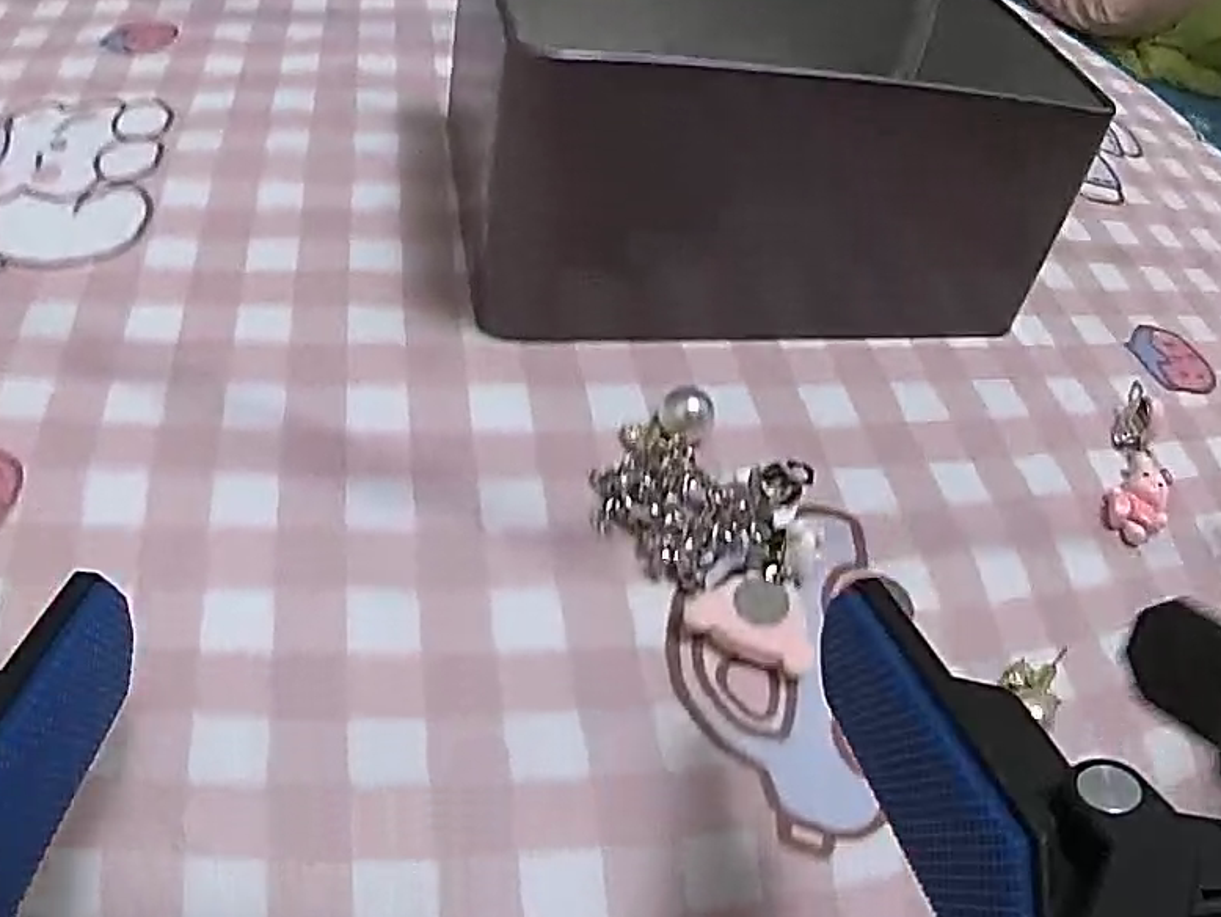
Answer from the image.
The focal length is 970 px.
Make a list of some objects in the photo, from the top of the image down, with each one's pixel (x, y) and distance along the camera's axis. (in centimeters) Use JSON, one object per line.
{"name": "pink charm", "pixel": [1137, 509], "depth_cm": 17.5}
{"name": "silver chain keychain", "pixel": [688, 525], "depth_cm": 17.1}
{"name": "pink charm", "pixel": [757, 622], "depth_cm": 15.3}
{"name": "small gold charm", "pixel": [1033, 682], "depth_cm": 14.8}

